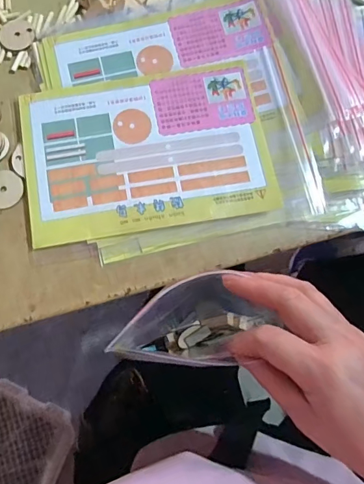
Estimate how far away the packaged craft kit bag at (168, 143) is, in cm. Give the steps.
Opposite edges: (26, 173), (267, 135)
Actual span ≈ 21.4 cm
Span in pixels = sqrt((267 - 26)^2 + (173 - 135)^2) = 244 px
Focal length ≈ 400 px
Depth = focal length * actual span / span in pixels = 400 * 21.4 / 244 = 35.1 cm
